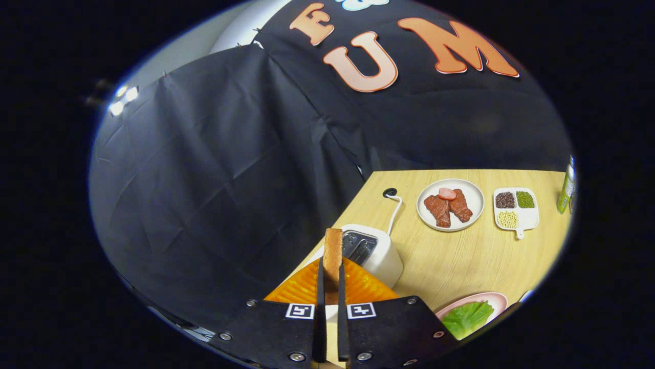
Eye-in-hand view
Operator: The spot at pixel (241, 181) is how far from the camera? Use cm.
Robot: About 70.3 cm
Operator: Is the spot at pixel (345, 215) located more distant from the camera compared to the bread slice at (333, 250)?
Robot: Yes
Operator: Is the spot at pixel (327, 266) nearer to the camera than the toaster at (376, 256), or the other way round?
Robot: The spot at pixel (327, 266)
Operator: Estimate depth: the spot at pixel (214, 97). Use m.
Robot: About 0.554 m
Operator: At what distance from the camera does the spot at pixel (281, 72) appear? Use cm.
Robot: About 75.8 cm
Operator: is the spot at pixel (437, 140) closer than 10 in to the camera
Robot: No
